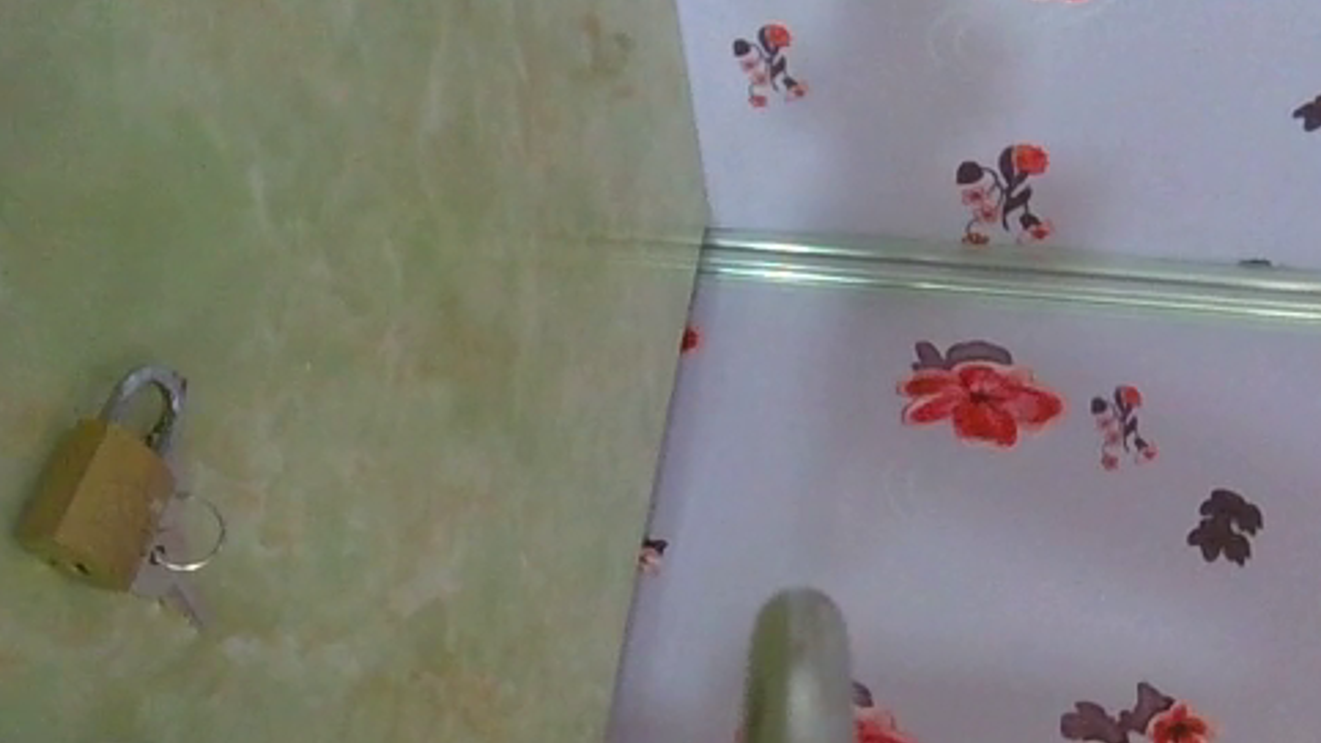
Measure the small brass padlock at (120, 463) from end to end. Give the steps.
Physical span: about 4.5 cm
Endpoints: (68, 569), (168, 368)
Span in the image = sqrt((168 - 68)^2 + (569 - 368)^2) = 225 px
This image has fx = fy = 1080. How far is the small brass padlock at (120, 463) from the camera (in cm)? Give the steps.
Depth = focal length * physical span / span in the image = 1080 * 4.5 / 225 = 21.6 cm
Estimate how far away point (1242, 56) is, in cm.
63.4
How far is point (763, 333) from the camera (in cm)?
82.7
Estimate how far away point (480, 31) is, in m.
0.366
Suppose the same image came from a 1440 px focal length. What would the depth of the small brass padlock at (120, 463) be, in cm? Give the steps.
Depth = focal length * physical span / span in the image = 1440 * 4.5 / 225 = 28.8 cm
